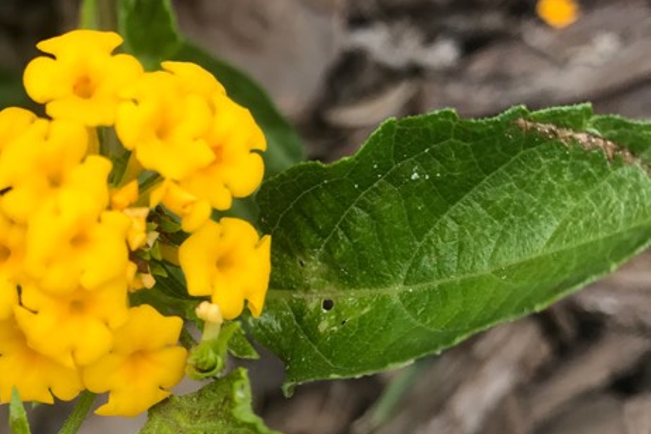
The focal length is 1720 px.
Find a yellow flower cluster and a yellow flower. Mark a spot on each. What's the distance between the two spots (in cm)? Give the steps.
Yellow flower cluster: at (97, 221), depth ≈ 15.1 cm
Yellow flower: at (81, 76), depth ≈ 16.1 cm
Gap across the image ≈ 1.3 cm
Depth gap = 16.1 - 15.1 = 1.0 cm
Total distance = √(gap across the image² + depth gap²) = √(1.3² + 1.0²) = 1.6 cm
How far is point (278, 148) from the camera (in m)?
0.204
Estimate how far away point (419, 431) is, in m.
0.254
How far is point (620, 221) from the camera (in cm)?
15.6
